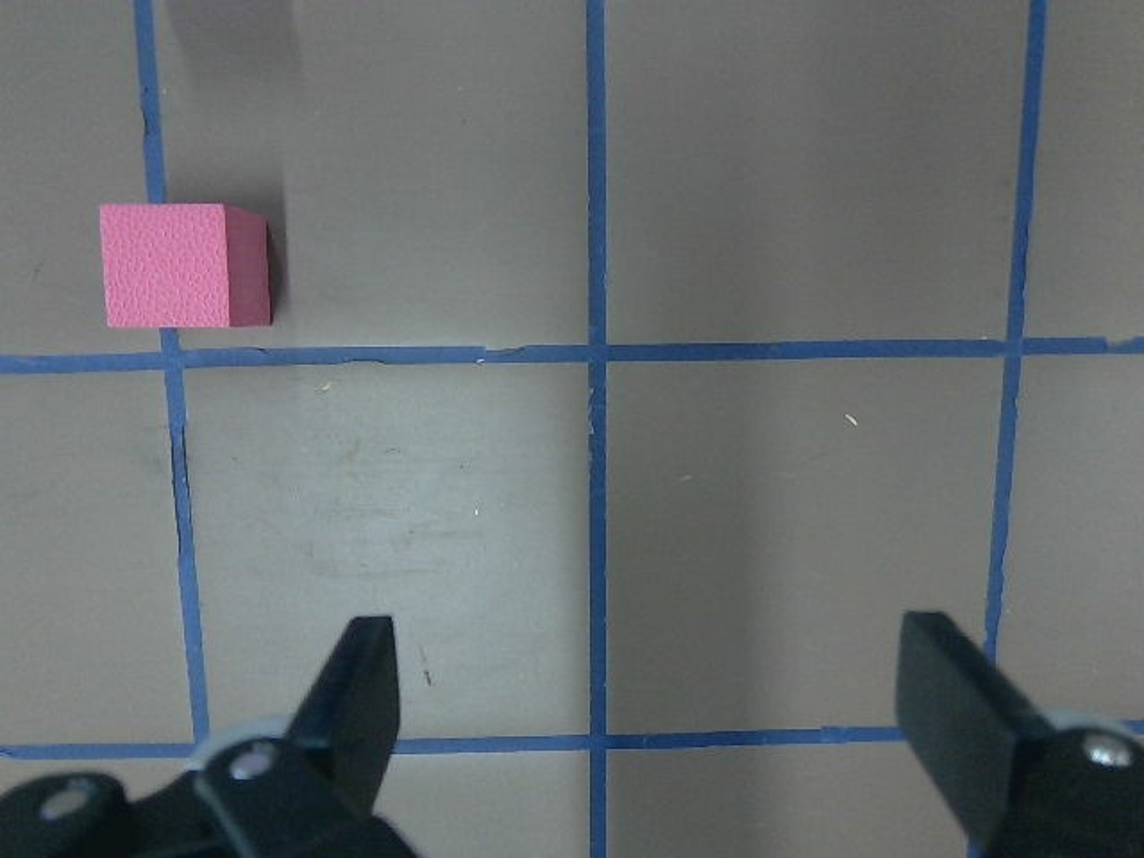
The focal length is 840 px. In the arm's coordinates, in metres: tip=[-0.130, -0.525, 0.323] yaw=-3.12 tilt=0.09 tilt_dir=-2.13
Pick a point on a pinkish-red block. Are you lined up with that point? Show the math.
Pinkish-red block: at (185, 263)
Going straight down, the gripper lands at: (593, 417)
Offset right in the picture ≈ -0.198 m
Offset up in the picture ≈ 0.088 m
Picture right, in the arm's axes = (cos(yaw), sin(yaw)) = (cos(-3.12), sin(-3.12)) = (-1.000, -0.022)
Picture up, in the arm's axes = (-sin(yaw), cos(yaw)) = (0.022, -1.000)
Move = offset right × picture right + offset up × picture up = -0.198 × (-1.000, -0.022) + 0.088 × (0.022, -1.000) = (0.200, -0.084) m
Target = tip + move = (-0.130, -0.525) + (0.200, -0.084) = (0.070, -0.609) m
Length of the move = √(0.200² + (-0.084)²) = 0.217 m
Lined up (within 0.02 m)? 0.217 ≥ 0.02, so no
